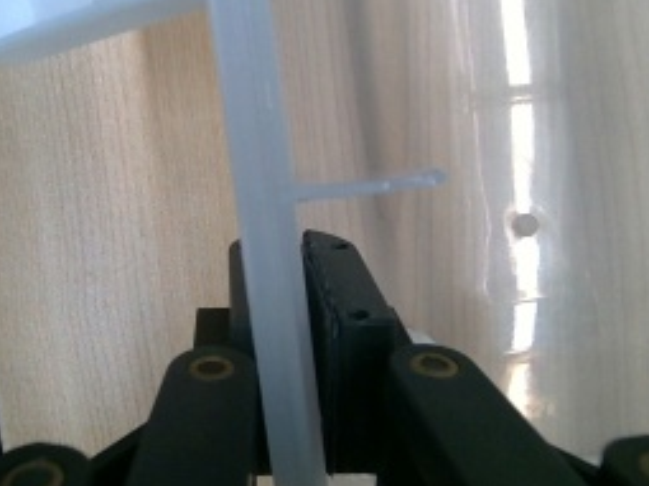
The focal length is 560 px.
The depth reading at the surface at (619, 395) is 7 inches.
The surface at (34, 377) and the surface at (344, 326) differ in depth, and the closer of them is the surface at (344, 326).
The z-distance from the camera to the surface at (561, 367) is 7 inches.
